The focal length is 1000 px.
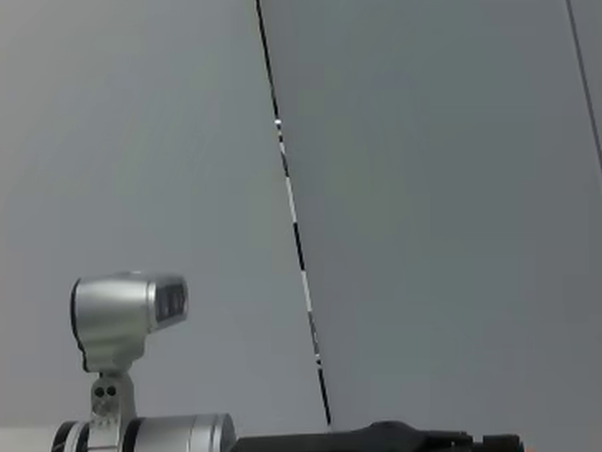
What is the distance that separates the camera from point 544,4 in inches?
29.13

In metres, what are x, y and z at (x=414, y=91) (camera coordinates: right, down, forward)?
(0.100, -0.118, 0.876)

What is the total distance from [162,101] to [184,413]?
1.001 feet

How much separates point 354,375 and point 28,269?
12.77 inches

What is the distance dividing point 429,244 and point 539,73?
0.195 metres

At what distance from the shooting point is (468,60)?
0.813 metres

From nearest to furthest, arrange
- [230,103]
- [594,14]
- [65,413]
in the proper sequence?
[594,14], [65,413], [230,103]

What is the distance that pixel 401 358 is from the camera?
3.038ft

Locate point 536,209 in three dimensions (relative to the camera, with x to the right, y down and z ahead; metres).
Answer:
(0.181, -0.013, 0.766)

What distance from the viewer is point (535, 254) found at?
0.772 metres

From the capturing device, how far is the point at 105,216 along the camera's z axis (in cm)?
95.6

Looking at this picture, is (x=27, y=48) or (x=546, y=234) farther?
(x=27, y=48)

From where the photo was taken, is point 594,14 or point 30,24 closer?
point 594,14

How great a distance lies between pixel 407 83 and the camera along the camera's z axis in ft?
2.899

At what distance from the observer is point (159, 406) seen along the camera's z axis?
955mm

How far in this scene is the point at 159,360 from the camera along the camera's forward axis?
0.961 m

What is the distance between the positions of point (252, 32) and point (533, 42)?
1.305ft

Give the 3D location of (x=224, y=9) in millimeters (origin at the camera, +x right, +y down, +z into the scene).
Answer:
(-82, -231, 1058)

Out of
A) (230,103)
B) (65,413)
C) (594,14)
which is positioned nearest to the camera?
(594,14)

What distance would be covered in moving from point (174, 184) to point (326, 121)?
163 mm

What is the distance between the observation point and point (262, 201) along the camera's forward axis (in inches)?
41.01

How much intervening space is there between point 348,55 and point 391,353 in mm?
286

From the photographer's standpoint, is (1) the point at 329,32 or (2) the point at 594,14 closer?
(2) the point at 594,14
